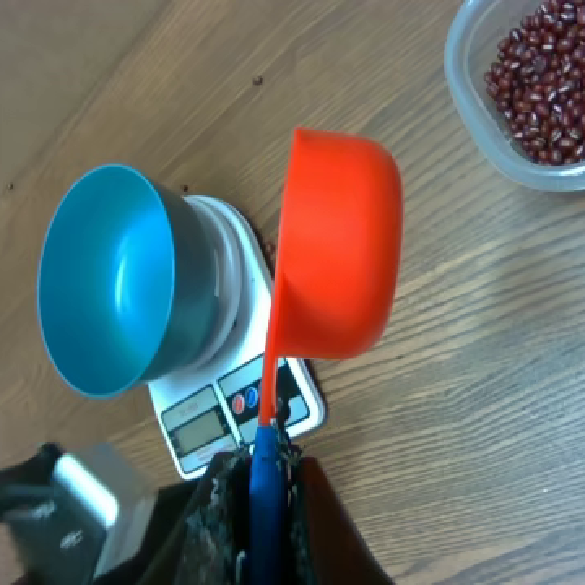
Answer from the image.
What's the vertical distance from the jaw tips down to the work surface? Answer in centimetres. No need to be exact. The drop is 24 centimetres.
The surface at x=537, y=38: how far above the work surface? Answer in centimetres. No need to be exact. It's 4 centimetres up.
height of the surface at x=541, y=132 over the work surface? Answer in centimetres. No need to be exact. Its height is 4 centimetres.
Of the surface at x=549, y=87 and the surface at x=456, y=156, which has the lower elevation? It's the surface at x=456, y=156.
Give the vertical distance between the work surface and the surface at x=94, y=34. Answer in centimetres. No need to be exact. It's 3 centimetres up.
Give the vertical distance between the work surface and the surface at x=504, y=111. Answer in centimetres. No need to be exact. Its height is 4 centimetres.
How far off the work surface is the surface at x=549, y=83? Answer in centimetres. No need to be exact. It's 5 centimetres up.
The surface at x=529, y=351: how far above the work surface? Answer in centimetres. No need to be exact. It's 0 centimetres up.
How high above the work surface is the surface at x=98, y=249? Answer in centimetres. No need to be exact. Its height is 6 centimetres.
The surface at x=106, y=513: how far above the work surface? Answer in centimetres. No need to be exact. Its height is 19 centimetres.
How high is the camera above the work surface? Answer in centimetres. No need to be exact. The camera is at 32 centimetres.
